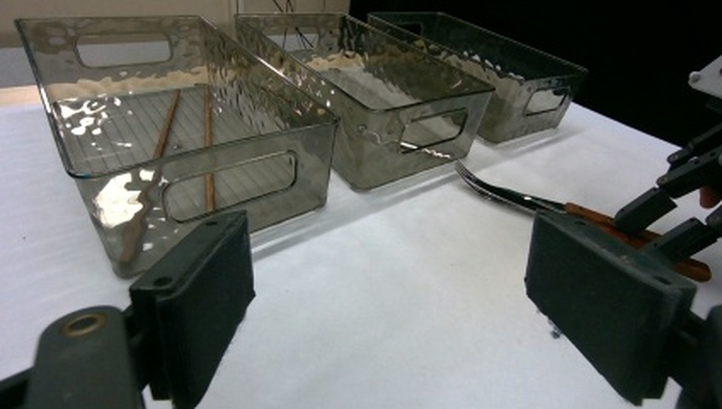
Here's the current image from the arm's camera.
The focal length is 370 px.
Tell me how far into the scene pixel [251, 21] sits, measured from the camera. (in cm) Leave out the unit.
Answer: 43
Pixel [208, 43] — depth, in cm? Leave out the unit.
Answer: 40
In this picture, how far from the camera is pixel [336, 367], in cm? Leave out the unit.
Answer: 19
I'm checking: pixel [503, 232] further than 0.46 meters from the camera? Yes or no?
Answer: no
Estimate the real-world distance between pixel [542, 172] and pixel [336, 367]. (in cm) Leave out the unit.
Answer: 31
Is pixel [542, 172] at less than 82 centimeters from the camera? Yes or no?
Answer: yes
